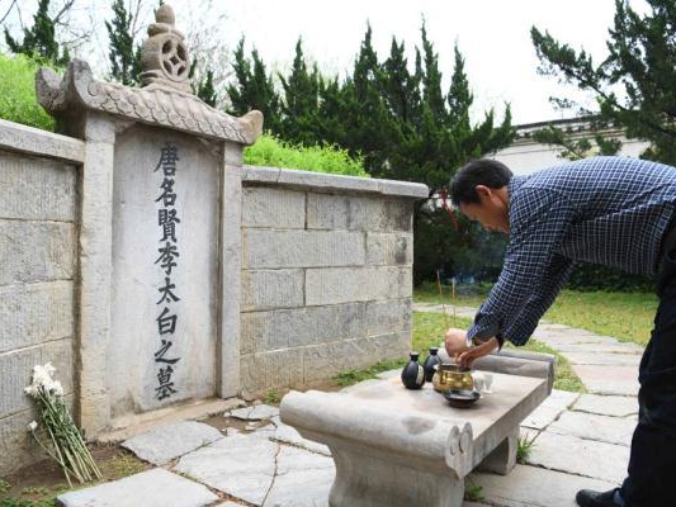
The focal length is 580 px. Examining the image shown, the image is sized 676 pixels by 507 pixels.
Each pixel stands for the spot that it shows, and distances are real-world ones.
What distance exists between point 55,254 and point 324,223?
242 centimetres

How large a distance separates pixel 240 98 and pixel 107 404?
1002 centimetres

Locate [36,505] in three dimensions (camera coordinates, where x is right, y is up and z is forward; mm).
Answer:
(-1435, -1198, 2781)

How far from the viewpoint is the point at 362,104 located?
12.7 m

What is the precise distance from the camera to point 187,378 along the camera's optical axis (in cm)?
424

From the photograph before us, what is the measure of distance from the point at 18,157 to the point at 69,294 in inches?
32.9

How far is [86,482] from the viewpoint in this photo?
10.0 ft

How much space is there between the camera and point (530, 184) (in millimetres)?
2493

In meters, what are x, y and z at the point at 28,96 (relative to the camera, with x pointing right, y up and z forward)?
(-2.36, 1.20, 4.46)

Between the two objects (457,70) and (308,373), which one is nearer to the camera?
(308,373)

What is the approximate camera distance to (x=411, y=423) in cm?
211

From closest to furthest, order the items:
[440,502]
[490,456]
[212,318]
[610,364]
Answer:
[440,502] → [490,456] → [212,318] → [610,364]

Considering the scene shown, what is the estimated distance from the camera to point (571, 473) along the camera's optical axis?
3.11 metres

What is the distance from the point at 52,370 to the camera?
10.7 feet

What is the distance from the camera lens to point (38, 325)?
10.8 feet

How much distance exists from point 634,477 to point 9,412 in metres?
3.04

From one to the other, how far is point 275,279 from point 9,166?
2.24 metres

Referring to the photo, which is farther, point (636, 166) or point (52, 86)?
point (52, 86)

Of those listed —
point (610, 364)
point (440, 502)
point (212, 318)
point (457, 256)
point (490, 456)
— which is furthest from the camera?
point (457, 256)

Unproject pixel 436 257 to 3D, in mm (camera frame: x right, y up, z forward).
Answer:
(2202, -98, 12749)

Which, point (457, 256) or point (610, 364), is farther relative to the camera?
point (457, 256)

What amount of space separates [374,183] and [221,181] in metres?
1.73

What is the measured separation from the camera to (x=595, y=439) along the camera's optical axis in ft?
12.1
